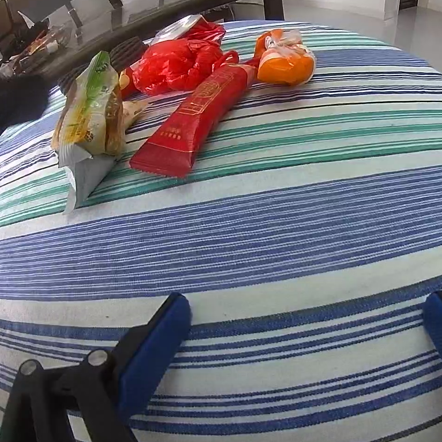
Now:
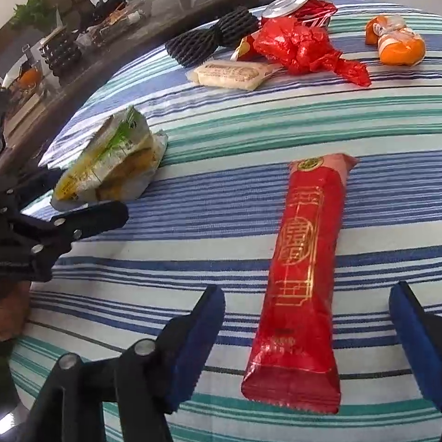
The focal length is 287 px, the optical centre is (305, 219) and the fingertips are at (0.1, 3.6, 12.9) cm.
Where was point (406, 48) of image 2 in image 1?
[289, 64]
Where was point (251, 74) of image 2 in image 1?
[122, 115]
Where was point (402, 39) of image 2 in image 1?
[285, 54]
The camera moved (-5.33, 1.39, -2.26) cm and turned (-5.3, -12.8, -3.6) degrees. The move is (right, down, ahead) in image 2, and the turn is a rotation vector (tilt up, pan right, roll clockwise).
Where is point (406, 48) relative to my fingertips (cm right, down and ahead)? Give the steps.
Match in image 1: (289, 64)
Lens distortion: too large to triangulate
Depth ≈ 19.7 cm
Right of the camera ≈ 8.4 cm
Down from the camera ≈ -14.2 cm
From the fingertips = (right, down, depth) - fingertips = (8.4, -14.2, 19.7) - (0.1, 3.6, 12.9) = (8.3, -17.8, 6.8) cm
Would the fingertips close on that exact spot? no
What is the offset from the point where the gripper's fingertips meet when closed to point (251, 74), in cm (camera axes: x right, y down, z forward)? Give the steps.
Match in image 1: (122, 115)
Lens distortion: too large to triangulate
Depth ≈ 23.2 cm
Right of the camera ≈ -4.8 cm
Down from the camera ≈ -13.0 cm
From the fingertips = (right, down, depth) - fingertips = (-4.8, -13.0, 23.2) - (0.1, 3.6, 12.9) = (-4.9, -16.6, 10.3) cm
Would the fingertips close on that exact spot? no
